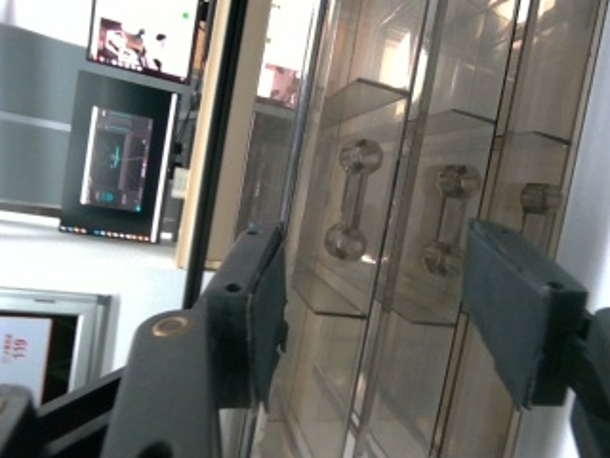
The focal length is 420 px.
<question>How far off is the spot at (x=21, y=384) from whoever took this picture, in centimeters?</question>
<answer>127 centimetres.</answer>
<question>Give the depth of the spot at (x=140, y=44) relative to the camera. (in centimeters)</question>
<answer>145 centimetres.</answer>
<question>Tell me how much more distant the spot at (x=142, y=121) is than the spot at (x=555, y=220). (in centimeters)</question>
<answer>140 centimetres.</answer>
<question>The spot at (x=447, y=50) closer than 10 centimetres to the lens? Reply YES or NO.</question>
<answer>NO.</answer>
